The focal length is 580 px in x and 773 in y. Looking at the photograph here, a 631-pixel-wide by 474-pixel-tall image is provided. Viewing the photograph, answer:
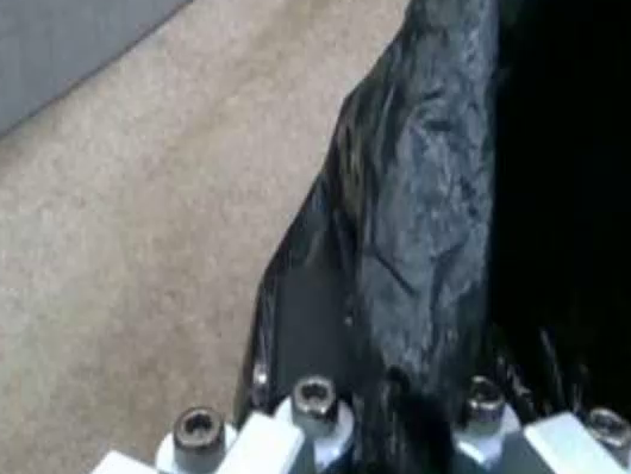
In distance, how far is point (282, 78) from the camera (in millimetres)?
632

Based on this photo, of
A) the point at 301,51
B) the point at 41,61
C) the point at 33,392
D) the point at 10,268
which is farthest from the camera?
the point at 301,51

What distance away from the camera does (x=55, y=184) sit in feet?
1.679

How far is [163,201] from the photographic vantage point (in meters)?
0.521

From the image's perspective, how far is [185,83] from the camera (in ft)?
1.977

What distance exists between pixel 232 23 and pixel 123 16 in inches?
5.10

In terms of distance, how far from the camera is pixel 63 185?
512 millimetres

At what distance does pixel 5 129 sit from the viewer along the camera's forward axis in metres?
0.522

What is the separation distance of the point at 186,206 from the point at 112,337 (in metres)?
0.117

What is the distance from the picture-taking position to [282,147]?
1.904ft

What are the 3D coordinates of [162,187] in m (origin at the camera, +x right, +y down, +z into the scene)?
(-0.140, -0.034, 0.529)

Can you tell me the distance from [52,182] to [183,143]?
12.1 cm

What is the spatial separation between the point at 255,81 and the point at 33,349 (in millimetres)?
307

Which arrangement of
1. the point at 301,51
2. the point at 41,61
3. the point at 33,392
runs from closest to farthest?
the point at 33,392, the point at 41,61, the point at 301,51

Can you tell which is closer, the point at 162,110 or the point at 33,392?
the point at 33,392

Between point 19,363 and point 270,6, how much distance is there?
419mm

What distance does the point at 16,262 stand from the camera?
46.6 centimetres

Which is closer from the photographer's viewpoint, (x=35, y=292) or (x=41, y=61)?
(x=35, y=292)

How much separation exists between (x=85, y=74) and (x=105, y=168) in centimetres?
9.2

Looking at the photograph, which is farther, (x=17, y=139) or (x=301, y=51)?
(x=301, y=51)

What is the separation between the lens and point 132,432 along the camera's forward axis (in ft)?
1.349

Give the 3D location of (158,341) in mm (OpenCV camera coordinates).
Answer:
(-123, 61, 451)

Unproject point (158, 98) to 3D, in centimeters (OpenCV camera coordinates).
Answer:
(-15.8, -10.5, 58.7)
